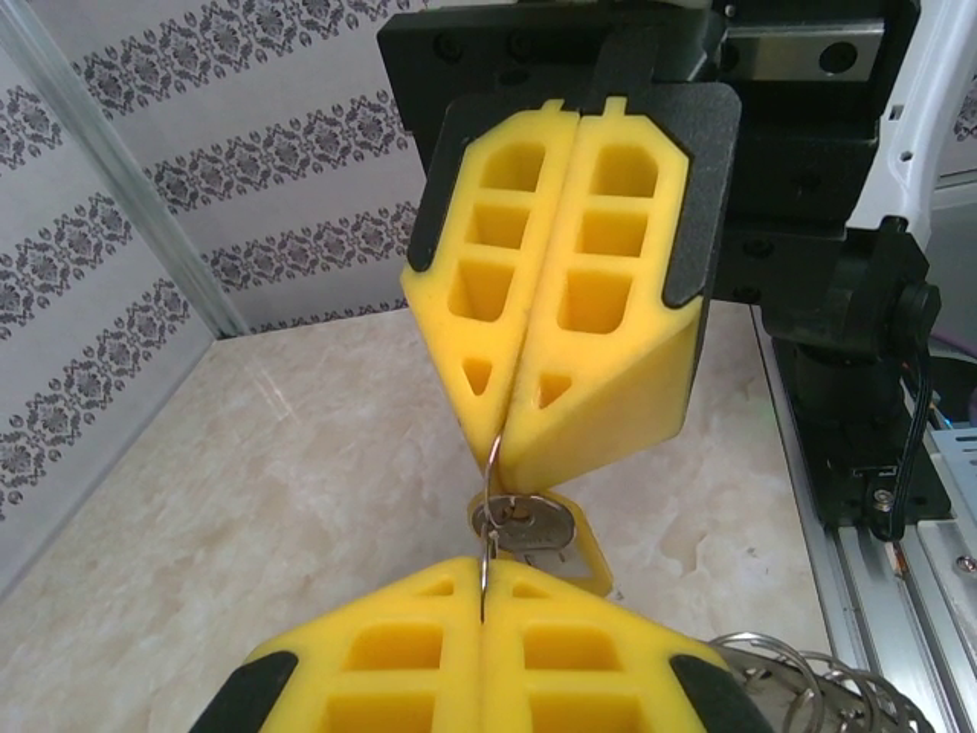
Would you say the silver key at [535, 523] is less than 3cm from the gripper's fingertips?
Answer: Yes
